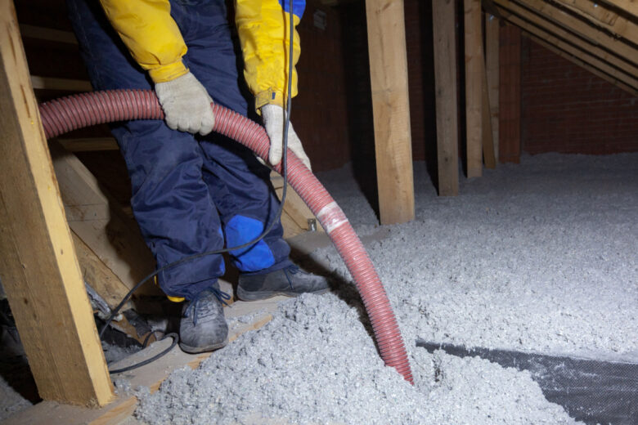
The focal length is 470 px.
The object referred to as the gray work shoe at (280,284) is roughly 0.28 metres long.
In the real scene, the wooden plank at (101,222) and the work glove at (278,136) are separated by 0.88 metres, point to point.
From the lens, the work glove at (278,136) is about 1.23 metres away.
